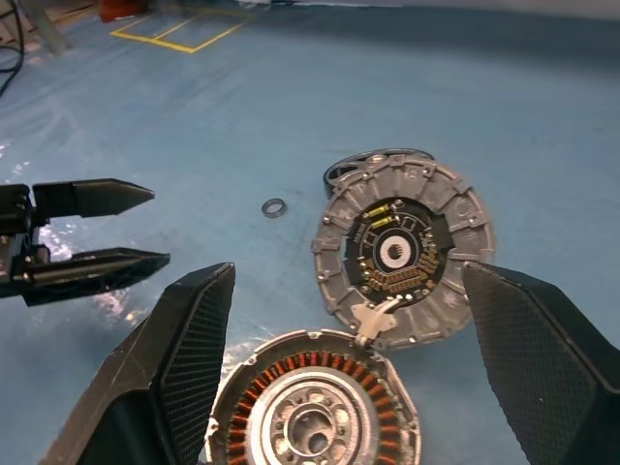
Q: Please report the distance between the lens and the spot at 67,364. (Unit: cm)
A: 25.9 centimeters
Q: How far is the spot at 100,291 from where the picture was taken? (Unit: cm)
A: 23.1 centimeters
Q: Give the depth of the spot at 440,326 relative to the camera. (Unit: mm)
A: 172 millimeters
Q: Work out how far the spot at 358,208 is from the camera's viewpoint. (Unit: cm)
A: 20.4 centimeters
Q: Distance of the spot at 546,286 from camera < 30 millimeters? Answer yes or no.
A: no
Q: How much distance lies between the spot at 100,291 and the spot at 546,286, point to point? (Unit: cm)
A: 23.3 centimeters
